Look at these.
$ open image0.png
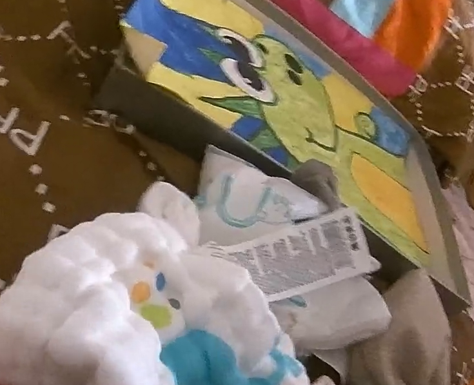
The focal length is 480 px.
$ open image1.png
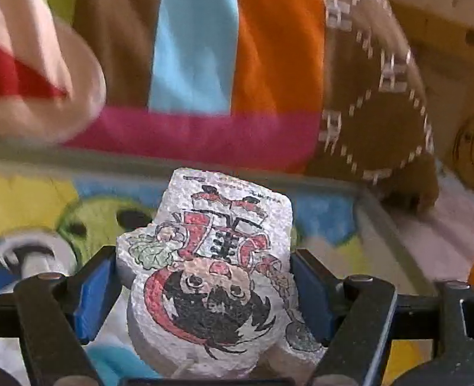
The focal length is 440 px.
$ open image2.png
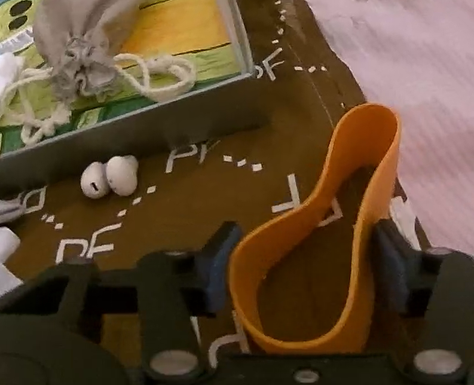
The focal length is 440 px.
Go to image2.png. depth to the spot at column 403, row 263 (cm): 9.0
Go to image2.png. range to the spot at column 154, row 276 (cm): 9.1
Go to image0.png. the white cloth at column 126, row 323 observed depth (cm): 11.8
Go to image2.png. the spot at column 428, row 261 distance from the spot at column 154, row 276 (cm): 5.7
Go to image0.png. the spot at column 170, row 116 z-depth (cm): 26.1
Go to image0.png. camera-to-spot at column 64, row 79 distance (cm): 25.6
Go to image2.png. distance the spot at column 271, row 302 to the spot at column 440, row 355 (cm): 9.1
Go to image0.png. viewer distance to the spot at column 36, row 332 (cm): 11.1
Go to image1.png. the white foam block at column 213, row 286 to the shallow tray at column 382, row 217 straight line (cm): 24.6
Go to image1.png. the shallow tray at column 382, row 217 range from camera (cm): 33.6
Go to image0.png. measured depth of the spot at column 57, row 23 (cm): 28.3
